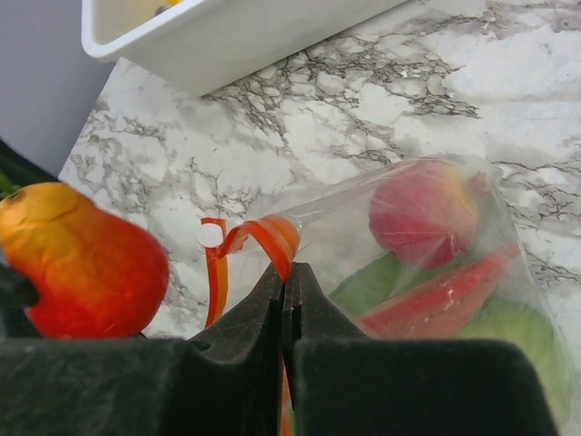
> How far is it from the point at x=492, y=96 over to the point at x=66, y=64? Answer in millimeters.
Just about 607 millimeters.
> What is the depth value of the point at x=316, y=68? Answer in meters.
Its depth is about 0.455 meters.
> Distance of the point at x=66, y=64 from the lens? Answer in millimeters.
The depth is 619 millimeters.
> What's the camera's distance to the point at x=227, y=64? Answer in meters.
The camera is 0.461 meters from the point at x=227, y=64.
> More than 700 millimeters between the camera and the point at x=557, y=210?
no
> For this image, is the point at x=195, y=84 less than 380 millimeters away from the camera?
no
